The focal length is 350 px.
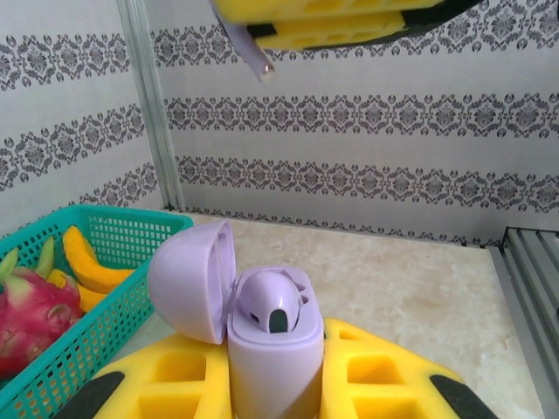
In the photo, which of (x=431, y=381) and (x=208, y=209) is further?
(x=208, y=209)

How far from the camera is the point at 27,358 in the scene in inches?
14.37

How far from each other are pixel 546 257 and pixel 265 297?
0.650m

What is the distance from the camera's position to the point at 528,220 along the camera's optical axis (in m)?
0.609

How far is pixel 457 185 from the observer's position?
0.626m

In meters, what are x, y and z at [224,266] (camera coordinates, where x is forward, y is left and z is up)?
(0.083, 0.012, -0.013)

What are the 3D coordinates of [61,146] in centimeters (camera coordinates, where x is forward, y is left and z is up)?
(58.9, 36.7, 11.5)

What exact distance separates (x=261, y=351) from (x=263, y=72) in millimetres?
79

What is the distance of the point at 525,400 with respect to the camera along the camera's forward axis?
1.124 ft

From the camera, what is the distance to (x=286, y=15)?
0.092 metres

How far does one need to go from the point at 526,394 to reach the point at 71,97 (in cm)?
76.6

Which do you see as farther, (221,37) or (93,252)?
(221,37)

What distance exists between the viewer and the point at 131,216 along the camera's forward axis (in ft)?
1.825

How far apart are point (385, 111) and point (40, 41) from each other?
1.903ft

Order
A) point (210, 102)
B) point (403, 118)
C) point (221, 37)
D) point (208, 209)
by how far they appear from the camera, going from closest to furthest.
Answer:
point (403, 118)
point (221, 37)
point (210, 102)
point (208, 209)

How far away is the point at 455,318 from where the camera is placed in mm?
446

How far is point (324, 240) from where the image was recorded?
25.03 inches
